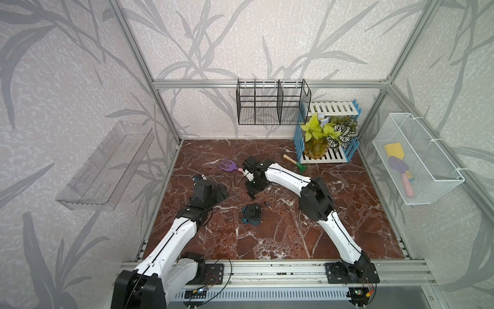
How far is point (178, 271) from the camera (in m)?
0.563
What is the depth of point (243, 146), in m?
1.197
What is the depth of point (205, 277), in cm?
74.1
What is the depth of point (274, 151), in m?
1.168
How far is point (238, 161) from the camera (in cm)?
112.0
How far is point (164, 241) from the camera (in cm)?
49.2
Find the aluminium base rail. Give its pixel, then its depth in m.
(232, 273), 0.765 m
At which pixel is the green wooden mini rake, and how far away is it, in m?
(301, 168), 1.088 m
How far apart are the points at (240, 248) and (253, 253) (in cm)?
5.9
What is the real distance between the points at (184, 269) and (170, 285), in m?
0.088
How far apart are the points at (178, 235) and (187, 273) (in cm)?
15.9
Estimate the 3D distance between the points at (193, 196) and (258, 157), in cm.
57.0
